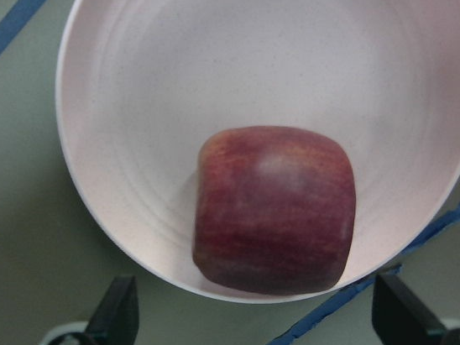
the apple est. width: 6.2 cm.
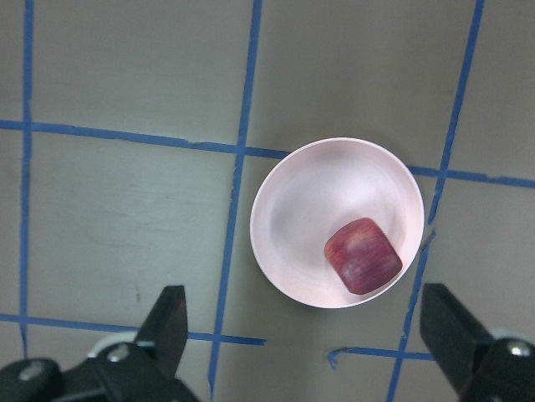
the bowl est. width: 19.6 cm.
